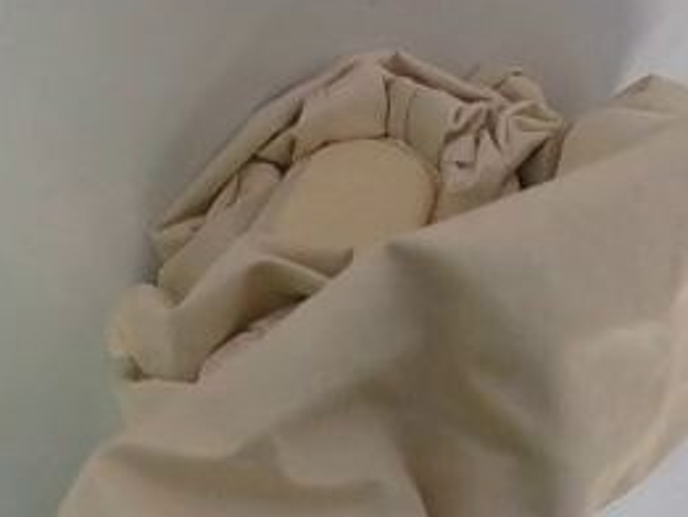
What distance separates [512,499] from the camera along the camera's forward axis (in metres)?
0.082

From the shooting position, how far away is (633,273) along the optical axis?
9.1 cm

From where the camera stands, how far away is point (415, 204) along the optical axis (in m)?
0.107

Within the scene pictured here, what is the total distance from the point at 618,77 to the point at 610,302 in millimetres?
76

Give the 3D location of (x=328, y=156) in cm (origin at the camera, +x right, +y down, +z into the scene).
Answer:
(-0.2, -1.0, 10.8)

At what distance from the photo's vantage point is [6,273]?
11.0 centimetres

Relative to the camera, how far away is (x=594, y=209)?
3.57 inches

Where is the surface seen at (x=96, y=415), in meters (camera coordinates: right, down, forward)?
(-0.033, 0.021, 0.135)

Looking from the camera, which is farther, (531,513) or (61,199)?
(61,199)

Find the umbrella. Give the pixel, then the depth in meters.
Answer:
[433,378], 0.082 meters

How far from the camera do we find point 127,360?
0.119 metres

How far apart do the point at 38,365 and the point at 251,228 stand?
3.5 centimetres

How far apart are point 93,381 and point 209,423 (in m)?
0.056

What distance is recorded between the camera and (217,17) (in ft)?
0.344

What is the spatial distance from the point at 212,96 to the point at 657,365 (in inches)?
2.11

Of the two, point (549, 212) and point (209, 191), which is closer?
point (549, 212)

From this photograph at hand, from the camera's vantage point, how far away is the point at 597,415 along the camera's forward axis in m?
0.085
